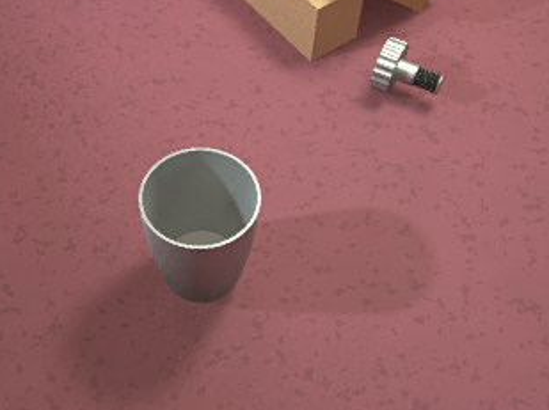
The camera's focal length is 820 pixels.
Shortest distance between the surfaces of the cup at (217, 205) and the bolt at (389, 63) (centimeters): 19.0
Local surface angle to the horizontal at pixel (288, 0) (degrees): 90
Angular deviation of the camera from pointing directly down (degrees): 34
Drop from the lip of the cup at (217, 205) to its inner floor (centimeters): 9.1
